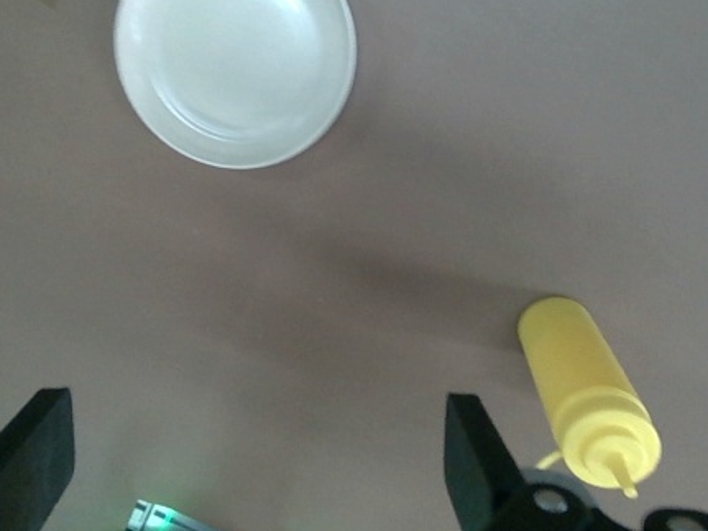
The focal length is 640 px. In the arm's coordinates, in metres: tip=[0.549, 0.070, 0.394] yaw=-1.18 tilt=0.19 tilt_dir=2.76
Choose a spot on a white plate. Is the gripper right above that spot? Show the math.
White plate: pixel (234, 25)
Where the gripper would land: (350, 131)
Gap right in the image ≈ -0.096 m
Gap up in the image ≈ 0.089 m
Image right, in the arm's axes = (cos(yaw), sin(yaw)) = (cos(-1.18), sin(-1.18)) = (0.381, -0.925)
Image up, in the arm's axes = (-sin(yaw), cos(yaw)) = (0.925, 0.381)
Move = gap right × image right + gap up × image up = -0.096 × (0.381, -0.925) + 0.089 × (0.925, 0.381) = (0.046, 0.123) m
New position = tip + move = (0.549, 0.070) + (0.046, 0.123) = (0.595, 0.193) m
Length of the move = √(0.046² + 0.123²) = 0.131 m
Lined up (within 0.02 m)? 0.131 ≥ 0.02, so no
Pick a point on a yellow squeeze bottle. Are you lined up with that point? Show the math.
Yellow squeeze bottle: pixel (603, 428)
Where the gripper would land: (350, 131)
Gap right in the image ≈ 0.173 m
Gap up in the image ≈ -0.164 m
Image right, in the arm's axes = (cos(yaw), sin(yaw)) = (cos(-1.18), sin(-1.18)) = (0.381, -0.925)
Image up, in the arm's axes = (-sin(yaw), cos(yaw)) = (0.925, 0.381)
Move = gap right × image right + gap up × image up = 0.173 × (0.381, -0.925) + (-0.164) × (0.925, 0.381) = (-0.086, -0.223) m
New position = tip + move = (0.549, 0.070) + (-0.086, -0.223) = (0.463, -0.153) m
Length of the move = √((-0.086)² + (-0.223)²) = 0.239 m
Lined up (within 0.02 m)? 0.239 ≥ 0.02, so no
